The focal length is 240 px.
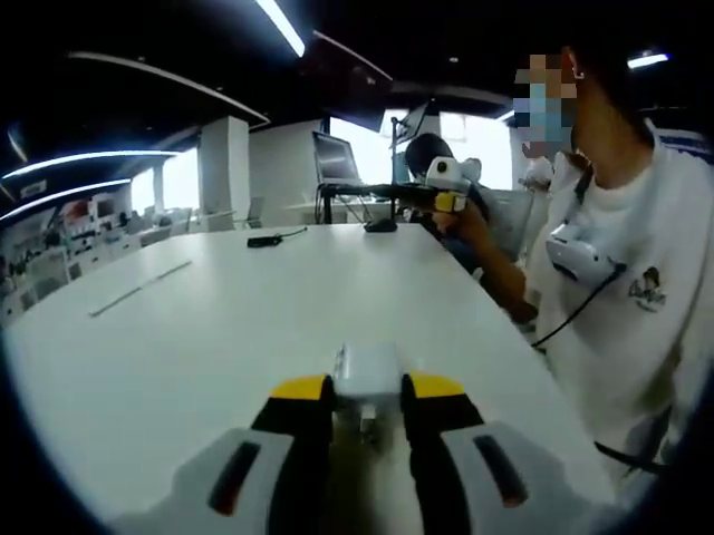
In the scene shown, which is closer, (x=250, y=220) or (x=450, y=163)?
(x=450, y=163)

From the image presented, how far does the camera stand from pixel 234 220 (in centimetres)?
372.1

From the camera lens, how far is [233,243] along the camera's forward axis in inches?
24.37

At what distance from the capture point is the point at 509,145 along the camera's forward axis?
419.0 cm

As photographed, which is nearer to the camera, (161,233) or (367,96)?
(367,96)

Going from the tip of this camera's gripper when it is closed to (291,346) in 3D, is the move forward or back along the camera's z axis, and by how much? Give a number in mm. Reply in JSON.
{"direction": "forward", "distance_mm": 58}

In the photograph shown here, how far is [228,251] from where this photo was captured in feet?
1.714

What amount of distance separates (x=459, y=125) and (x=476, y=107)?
62.8cm

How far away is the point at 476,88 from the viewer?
2.957 meters

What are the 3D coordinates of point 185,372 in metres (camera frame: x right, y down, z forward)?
(-0.141, 0.085, 0.134)

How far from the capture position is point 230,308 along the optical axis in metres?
0.244

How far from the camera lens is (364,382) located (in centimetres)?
11.0

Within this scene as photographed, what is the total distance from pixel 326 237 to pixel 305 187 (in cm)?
480.4

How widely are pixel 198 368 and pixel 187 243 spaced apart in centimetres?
76.2

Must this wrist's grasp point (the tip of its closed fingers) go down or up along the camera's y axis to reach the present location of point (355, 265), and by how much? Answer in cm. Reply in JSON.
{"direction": "up", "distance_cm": 5.1}

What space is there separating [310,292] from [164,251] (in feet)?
2.283

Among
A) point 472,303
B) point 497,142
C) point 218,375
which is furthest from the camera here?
point 497,142

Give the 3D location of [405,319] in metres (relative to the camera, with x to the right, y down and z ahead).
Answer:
(0.041, 0.051, 0.218)

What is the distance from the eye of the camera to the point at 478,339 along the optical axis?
177 millimetres

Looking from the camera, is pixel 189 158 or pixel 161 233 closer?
pixel 161 233

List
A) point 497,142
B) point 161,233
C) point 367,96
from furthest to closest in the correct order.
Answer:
point 497,142 → point 161,233 → point 367,96

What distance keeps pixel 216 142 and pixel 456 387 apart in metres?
4.810

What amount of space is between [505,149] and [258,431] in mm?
6049

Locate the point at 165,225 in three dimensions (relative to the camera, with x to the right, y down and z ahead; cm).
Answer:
(-235.0, -48.5, 204.6)

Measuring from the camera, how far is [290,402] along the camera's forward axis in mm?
82

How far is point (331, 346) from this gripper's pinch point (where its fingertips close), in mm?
64

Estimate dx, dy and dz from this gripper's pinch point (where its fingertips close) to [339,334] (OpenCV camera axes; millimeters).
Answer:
(-17, 9, 74)
